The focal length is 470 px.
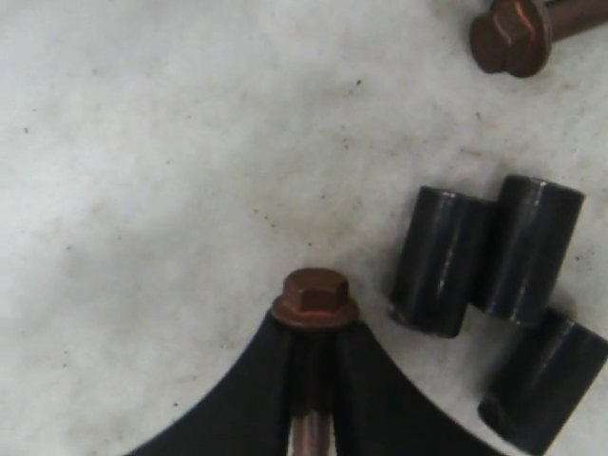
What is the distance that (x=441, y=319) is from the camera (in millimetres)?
107

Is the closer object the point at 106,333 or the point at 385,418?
the point at 385,418

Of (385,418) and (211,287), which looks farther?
(211,287)

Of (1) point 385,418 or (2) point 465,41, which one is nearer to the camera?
(1) point 385,418

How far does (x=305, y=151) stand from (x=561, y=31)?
62mm

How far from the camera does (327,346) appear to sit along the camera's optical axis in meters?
0.104

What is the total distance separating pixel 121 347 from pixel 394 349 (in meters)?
0.070

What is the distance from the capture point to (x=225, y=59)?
109mm

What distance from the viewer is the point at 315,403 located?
108mm

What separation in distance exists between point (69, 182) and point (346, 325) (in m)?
0.072

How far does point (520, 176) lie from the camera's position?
0.359ft

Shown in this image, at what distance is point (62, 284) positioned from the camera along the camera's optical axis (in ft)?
0.377

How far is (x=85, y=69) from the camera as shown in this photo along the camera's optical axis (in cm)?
10.7

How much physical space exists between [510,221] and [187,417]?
7.9 centimetres

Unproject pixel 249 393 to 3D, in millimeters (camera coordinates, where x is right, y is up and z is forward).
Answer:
(-9, -30, 76)

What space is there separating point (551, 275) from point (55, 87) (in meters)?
0.121

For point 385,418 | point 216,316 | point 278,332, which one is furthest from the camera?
point 216,316

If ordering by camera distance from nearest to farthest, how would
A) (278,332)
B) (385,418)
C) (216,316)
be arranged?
(385,418) < (278,332) < (216,316)

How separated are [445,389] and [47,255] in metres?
0.107

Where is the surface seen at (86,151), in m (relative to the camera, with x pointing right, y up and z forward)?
(-0.051, 0.013, 0.110)

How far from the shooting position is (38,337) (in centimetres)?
11.7

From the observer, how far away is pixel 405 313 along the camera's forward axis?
10.8cm

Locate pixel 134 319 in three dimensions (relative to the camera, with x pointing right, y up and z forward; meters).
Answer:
(-0.042, -0.028, 0.118)
